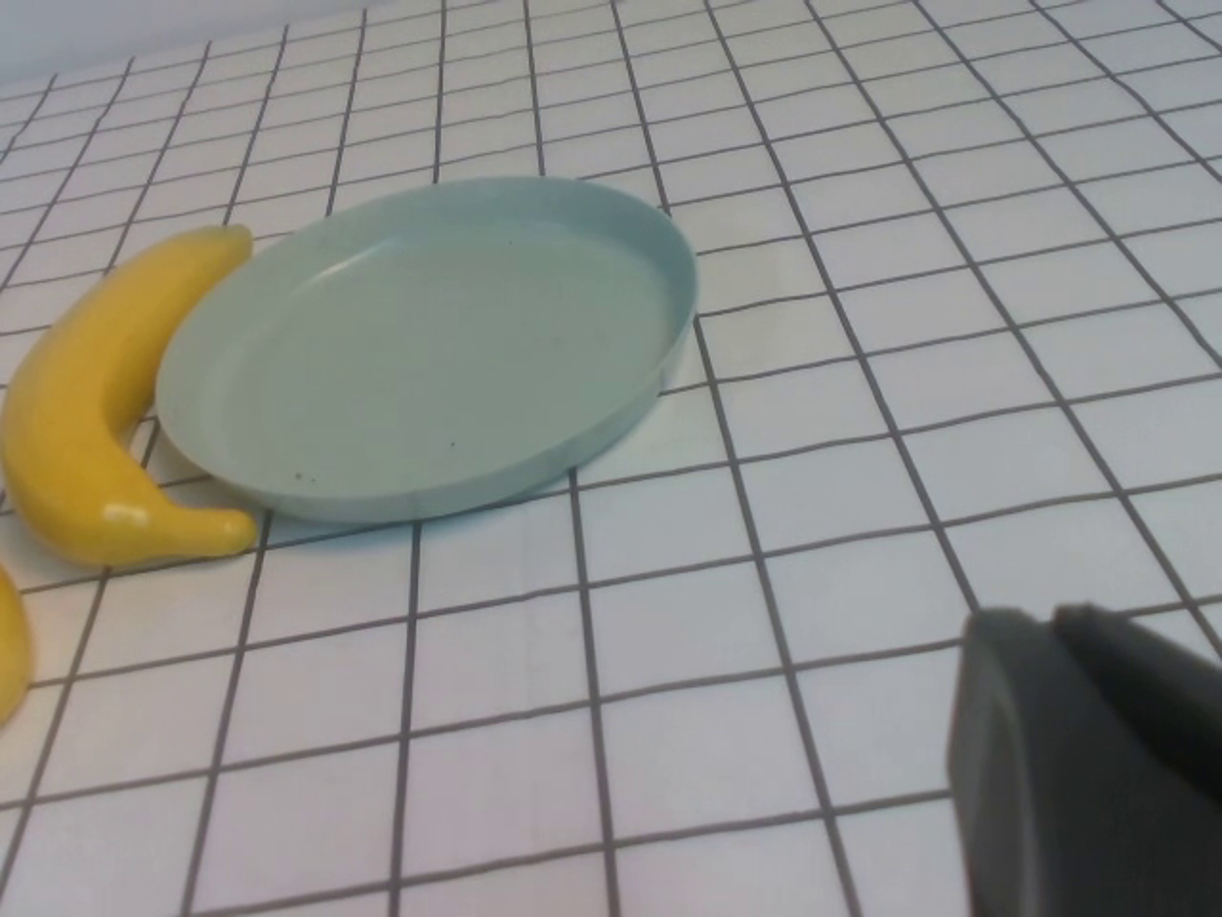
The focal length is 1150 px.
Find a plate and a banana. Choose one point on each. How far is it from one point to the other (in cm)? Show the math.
Plate: at (451, 342), depth ≈ 42.1 cm
Banana: at (83, 386), depth ≈ 38.7 cm
Offset across the image ≈ 11.9 cm
Depth offset = 42.1 - 38.7 = 3.4 cm
Straight-line distance = √(offset across the image² + depth offset²) = √(11.9² + 3.4²) = 12.4 cm
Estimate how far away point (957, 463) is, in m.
0.34
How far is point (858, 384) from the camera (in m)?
0.37
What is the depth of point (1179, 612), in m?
0.29
